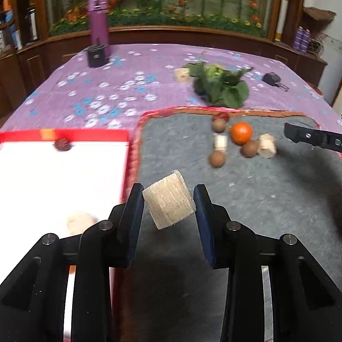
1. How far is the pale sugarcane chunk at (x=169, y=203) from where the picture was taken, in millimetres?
102mm.
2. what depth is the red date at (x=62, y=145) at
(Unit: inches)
10.0in.
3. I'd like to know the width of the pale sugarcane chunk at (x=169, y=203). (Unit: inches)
1.0in.
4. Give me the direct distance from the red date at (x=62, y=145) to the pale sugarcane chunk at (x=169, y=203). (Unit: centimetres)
22.1cm.
